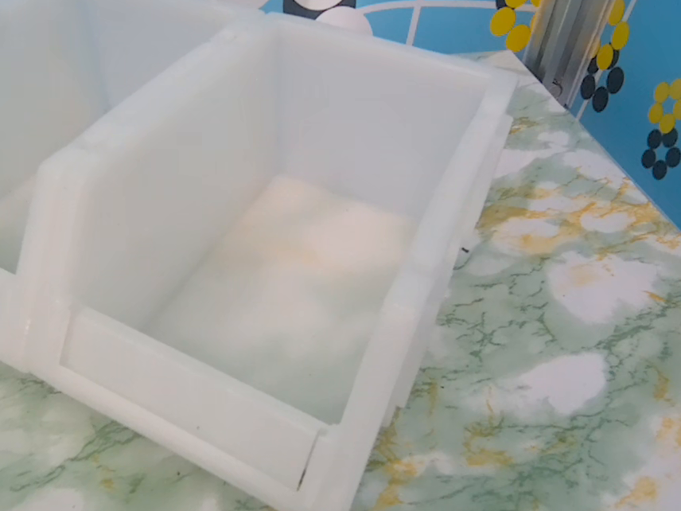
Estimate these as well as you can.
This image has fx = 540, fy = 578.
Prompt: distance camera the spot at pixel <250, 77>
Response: Roughly 9.7 inches.

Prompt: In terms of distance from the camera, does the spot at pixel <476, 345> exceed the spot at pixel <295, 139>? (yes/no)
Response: no

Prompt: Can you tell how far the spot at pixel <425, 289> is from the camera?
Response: About 6.4 inches from the camera.

